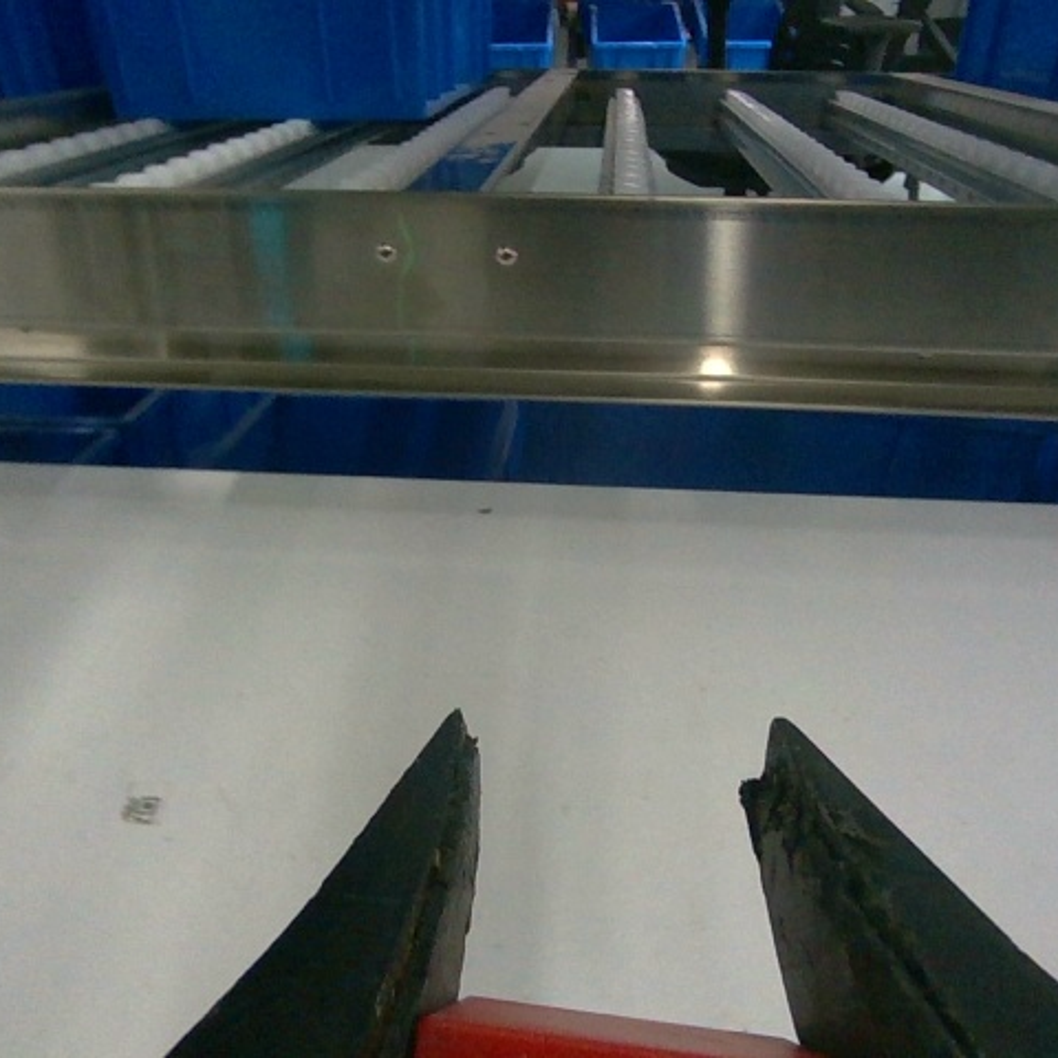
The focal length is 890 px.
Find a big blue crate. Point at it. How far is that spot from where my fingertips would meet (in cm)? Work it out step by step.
Where the fingertips would meet: pixel (614, 750), depth: about 10.1 cm
Big blue crate: pixel (217, 54), depth: about 81.4 cm
Ahead = object depth - fingertip depth = 81.4 - 10.1 = 71.3 cm
Right of the fingertips: about -30.5 cm
Down from the fingertips: about -48.6 cm
Distance = sqrt(ahead^2 + right^2 + down^2) = sqrt(71.3^2 + (-30.5)^2 + (-48.6)^2) = 91.5 cm
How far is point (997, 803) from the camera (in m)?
0.363
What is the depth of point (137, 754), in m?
0.382
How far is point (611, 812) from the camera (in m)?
0.356
